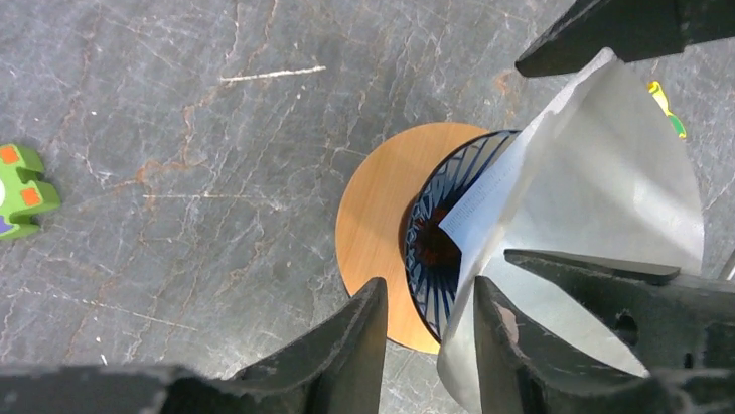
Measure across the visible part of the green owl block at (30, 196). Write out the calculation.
Actual size ≈ 4.8 cm
Endpoints: (30, 149), (30, 233)
Apparent size = 233 − 149 = 84 px
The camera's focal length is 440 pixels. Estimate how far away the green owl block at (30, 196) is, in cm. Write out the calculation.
Depth = focal length × actual size / apparent size = 440 × 4.8 / 84 = 25.1 cm
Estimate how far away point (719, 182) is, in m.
0.398
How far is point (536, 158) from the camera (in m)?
0.148
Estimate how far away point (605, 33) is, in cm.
14.1
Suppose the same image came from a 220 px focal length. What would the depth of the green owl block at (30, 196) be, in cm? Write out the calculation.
Depth = focal length × actual size / apparent size = 220 × 4.8 / 84 = 12.6 cm
